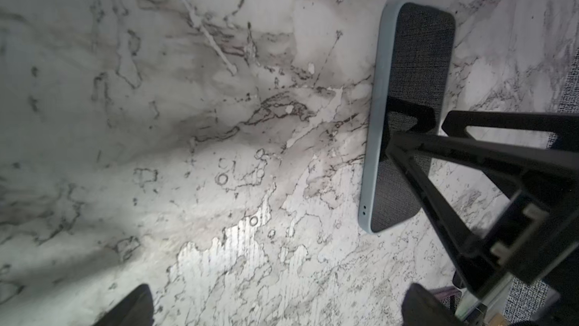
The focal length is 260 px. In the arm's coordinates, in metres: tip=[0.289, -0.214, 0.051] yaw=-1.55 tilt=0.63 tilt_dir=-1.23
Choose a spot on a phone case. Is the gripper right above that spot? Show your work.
Phone case: at (374, 138)
Where the gripper would land: (220, 238)
Gap right in the image ≈ 0.109 m
Gap up in the image ≈ 0.035 m
Image right, in the arm's axes = (cos(yaw), sin(yaw)) = (cos(-1.55), sin(-1.55)) = (0.021, -1.000)
Image up, in the arm's axes = (-sin(yaw), cos(yaw)) = (1.000, 0.021)
Move = gap right · image right + gap up · image up = 0.109 · (0.021, -1.000) + 0.035 · (1.000, 0.021) = (0.037, -0.108) m
Target = tip + move = (0.289, -0.214) + (0.037, -0.108) = (0.326, -0.322) m
Distance to move = √(0.037² + (-0.108)²) = 0.114 m
Lined up (within 0.02 m)? 0.114 ≥ 0.02, so no
